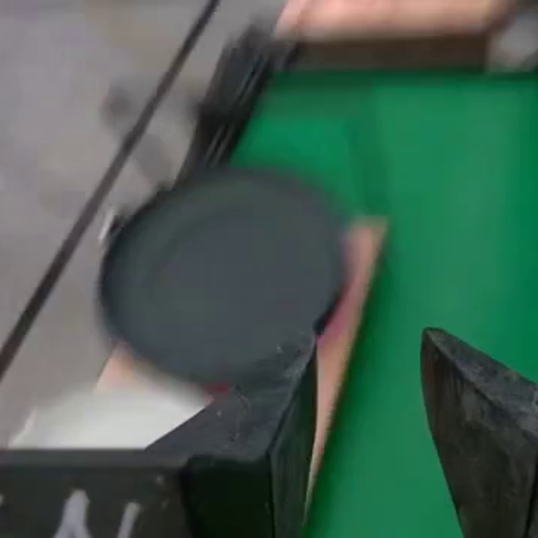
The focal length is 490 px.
- left/right shift for the black plate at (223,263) (inches): 3.6 to the left
- end effector approach offset of the black plate (inches): 10.0
